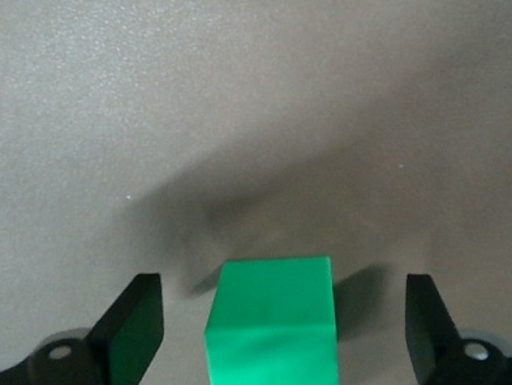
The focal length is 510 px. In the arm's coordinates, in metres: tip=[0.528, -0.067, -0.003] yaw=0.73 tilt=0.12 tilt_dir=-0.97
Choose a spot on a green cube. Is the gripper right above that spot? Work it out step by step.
Green cube: pixel (272, 332)
Spot straight below the gripper: (283, 314)
Gap right in the image: about -0.001 m
Gap up in the image: about 0.014 m (as if seen from straight overhead; perspective puts the point's pixel below the landing spot)
Image right, in the arm's axes = (cos(yaw), sin(yaw)) = (cos(0.73), sin(0.73)) = (0.745, 0.667)
Image up, in the arm's axes = (-sin(yaw), cos(yaw)) = (-0.667, 0.745)
Move = gap right * image right + gap up * image up = -0.001 * (0.745, 0.667) + 0.014 * (-0.667, 0.745) = (-0.010, 0.010) m
New position = tip + move = (0.528, -0.067) + (-0.010, 0.010) = (0.518, -0.057) m
Length of the move = sqrt((-0.010)^2 + 0.010^2) = 0.014 m
Lined up (within 0.02 m)? 0.014 < 0.02, so yes
